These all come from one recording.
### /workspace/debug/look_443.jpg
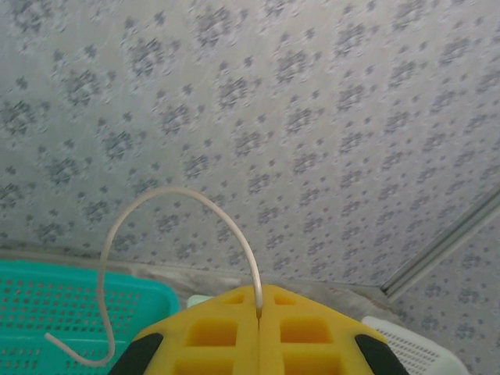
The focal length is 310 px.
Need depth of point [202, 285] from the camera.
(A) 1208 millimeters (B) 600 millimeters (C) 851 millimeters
(B)
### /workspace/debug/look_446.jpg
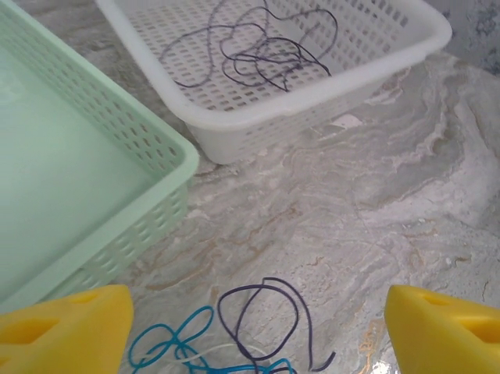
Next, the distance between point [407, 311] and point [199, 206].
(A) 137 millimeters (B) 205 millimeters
(B)
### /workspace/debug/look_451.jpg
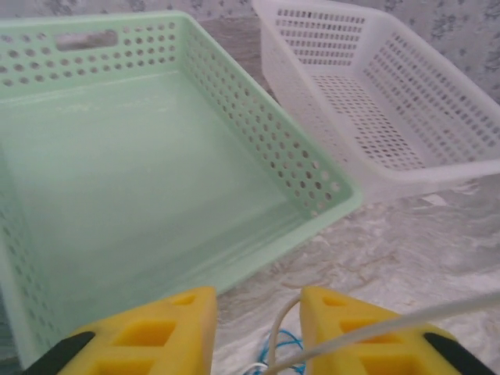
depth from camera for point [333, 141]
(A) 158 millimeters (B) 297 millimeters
(B)
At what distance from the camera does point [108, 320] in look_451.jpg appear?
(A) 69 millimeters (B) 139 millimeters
(A)
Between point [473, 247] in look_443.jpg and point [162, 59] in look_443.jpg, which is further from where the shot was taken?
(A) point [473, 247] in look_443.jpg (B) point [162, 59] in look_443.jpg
(A)
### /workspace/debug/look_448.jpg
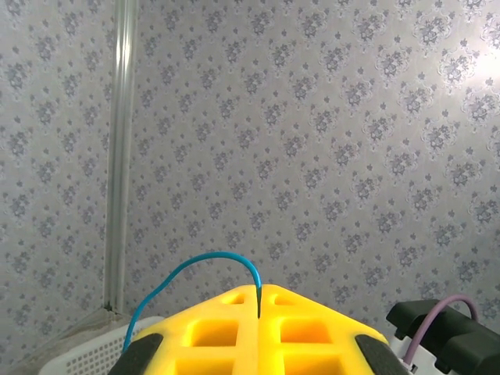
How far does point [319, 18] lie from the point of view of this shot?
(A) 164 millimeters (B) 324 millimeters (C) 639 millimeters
(C)
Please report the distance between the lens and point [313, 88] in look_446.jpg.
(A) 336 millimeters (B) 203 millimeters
(B)
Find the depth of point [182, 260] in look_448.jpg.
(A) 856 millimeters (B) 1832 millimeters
(A)
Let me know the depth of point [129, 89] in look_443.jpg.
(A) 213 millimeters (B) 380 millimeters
(B)
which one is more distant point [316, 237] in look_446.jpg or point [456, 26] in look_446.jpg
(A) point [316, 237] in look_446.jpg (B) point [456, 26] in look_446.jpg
(B)
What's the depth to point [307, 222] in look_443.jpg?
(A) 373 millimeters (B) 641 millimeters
(B)
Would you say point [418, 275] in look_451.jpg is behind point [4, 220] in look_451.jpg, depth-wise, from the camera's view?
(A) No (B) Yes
(B)
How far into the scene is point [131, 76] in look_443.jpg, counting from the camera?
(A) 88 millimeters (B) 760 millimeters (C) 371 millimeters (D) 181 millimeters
(C)
